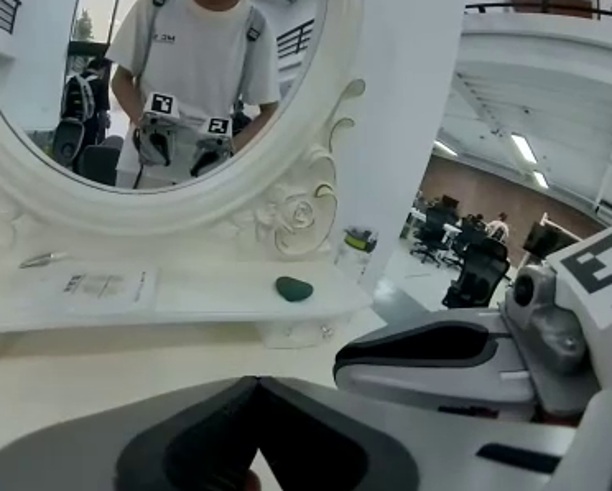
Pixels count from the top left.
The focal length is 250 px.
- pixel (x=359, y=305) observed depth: 15.6 inches
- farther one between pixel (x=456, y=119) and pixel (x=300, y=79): pixel (x=456, y=119)
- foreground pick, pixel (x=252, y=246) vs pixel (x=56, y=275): pixel (x=56, y=275)
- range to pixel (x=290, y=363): 13.8 inches
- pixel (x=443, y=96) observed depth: 22.0 inches
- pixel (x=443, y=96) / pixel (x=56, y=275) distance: 33.3 inches
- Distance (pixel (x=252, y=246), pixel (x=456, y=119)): 188.3 inches
